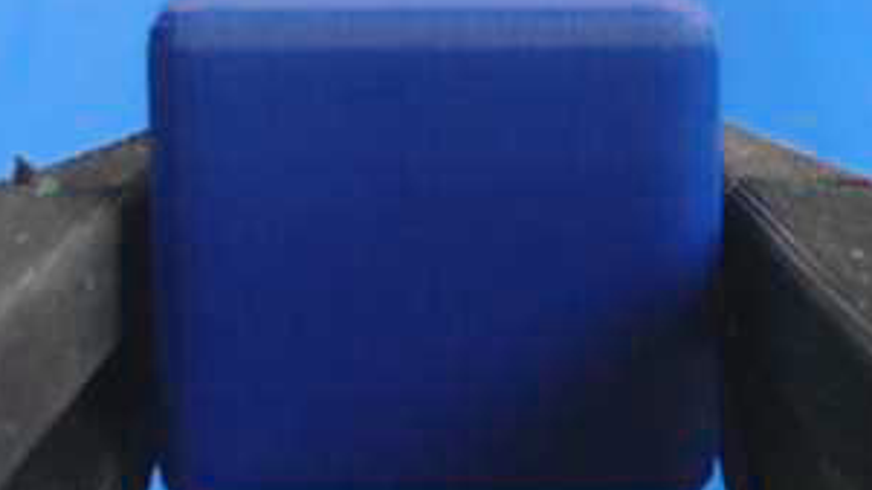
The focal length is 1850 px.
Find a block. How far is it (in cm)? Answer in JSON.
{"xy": [433, 236], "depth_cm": 13.4}
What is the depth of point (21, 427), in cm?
12.1
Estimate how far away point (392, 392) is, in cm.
13.6
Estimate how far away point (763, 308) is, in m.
0.134
